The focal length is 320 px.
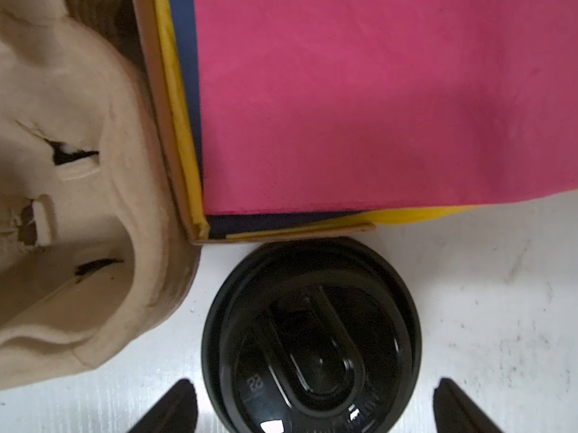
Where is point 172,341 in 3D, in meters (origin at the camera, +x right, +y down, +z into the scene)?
(-0.060, 0.061, 0.168)

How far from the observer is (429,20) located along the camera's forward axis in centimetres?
9.8

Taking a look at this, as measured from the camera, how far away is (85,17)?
0.106m

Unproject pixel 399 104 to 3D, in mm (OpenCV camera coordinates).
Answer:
(36, -34, 100)

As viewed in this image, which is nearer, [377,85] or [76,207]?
[377,85]

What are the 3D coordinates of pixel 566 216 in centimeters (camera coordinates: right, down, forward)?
(13.3, 0.0, 14.3)

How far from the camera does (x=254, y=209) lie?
0.335 feet

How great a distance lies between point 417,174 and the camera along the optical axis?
0.099m

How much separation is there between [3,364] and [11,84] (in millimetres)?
81

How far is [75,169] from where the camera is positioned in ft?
0.447

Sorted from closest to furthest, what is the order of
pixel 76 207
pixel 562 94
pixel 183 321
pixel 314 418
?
pixel 562 94 → pixel 314 418 → pixel 76 207 → pixel 183 321

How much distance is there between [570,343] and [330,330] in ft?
0.401

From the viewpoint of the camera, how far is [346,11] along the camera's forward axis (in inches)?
3.91

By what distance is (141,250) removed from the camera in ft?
0.306

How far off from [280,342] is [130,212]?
6.8 cm

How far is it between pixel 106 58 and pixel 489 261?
6.72 inches

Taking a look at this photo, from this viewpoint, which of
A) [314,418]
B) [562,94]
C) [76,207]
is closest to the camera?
[562,94]

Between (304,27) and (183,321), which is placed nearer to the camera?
(304,27)

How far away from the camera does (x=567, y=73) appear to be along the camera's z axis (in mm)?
93

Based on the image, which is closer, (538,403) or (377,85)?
(377,85)

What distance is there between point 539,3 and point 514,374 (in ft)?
0.481

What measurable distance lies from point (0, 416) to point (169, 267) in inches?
6.83

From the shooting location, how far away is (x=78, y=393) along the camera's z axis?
0.576 feet
